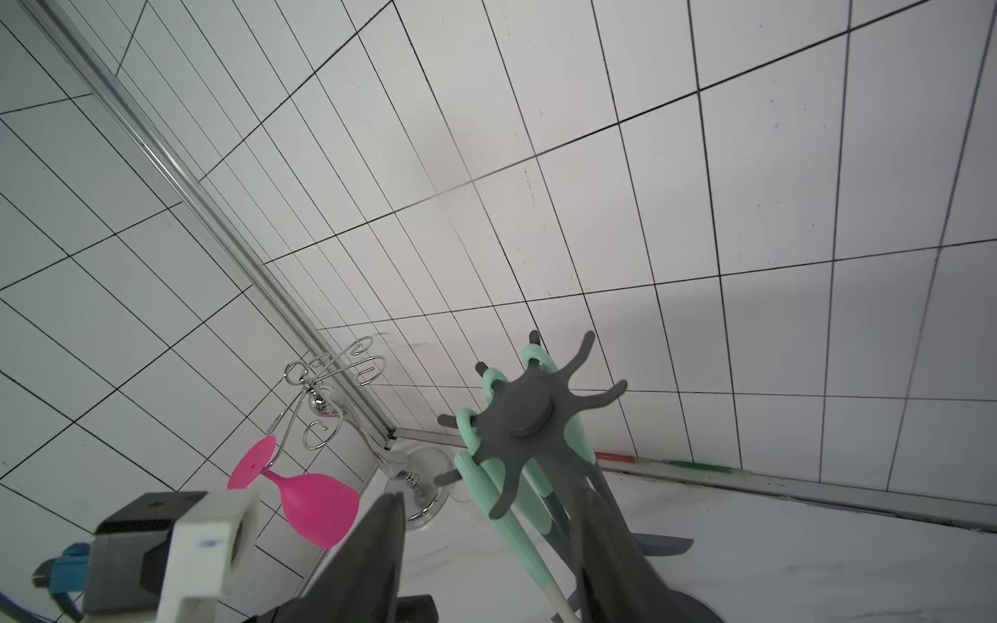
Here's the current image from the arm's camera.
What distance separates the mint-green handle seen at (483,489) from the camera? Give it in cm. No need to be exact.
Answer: 16cm
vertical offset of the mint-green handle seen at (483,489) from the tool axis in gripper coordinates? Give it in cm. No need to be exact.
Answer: 5cm down
